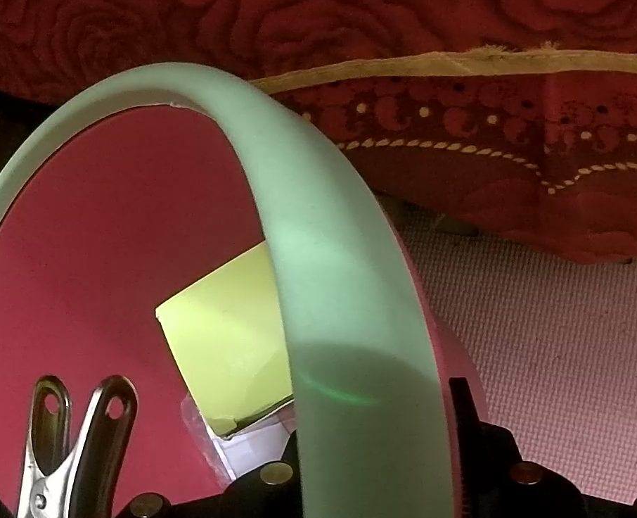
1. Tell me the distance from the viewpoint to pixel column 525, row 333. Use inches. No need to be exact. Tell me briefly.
The camera is 8 inches from pixel column 525, row 333.
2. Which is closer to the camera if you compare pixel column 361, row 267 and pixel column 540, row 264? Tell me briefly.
The nearer one is pixel column 361, row 267.
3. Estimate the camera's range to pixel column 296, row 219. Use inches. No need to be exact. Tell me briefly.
I'd say 3 inches.
